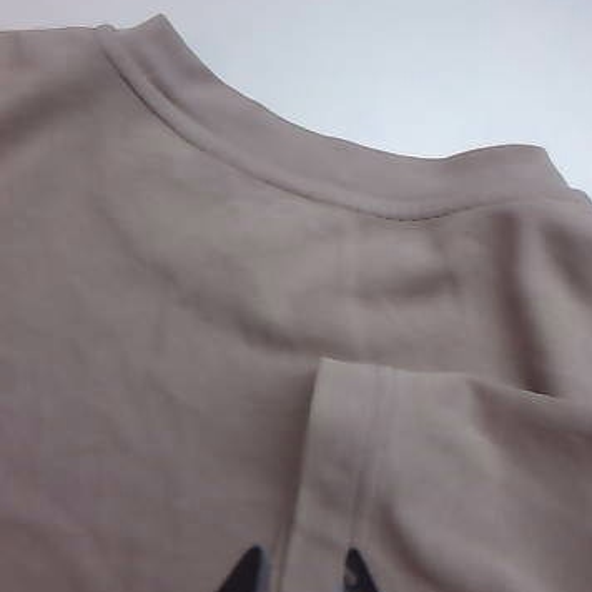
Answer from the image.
> How far is the collar @ column 328, row 168 beyond where the jaws currently end, along the gripper axis? [mm] Don't use digits.
Two hundred two millimetres.
> Hey, is the hand aimed at the collar @ column 328, row 168 to within about 20 millimetres? True or false?
False.
